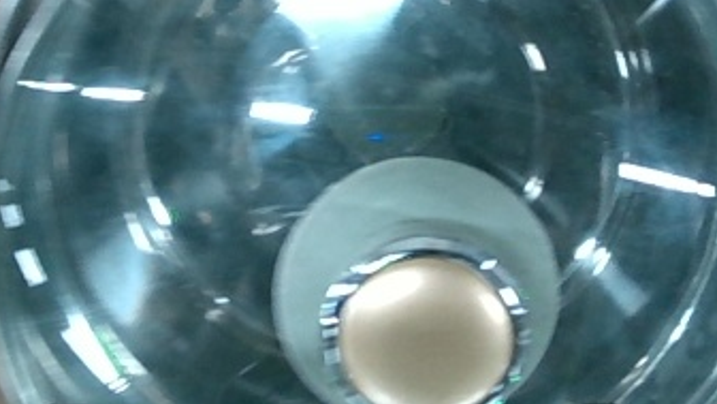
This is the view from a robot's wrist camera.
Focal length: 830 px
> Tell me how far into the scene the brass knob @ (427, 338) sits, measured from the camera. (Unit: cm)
17.6 cm, roughly.
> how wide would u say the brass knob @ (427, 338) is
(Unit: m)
About 0.037 m across.
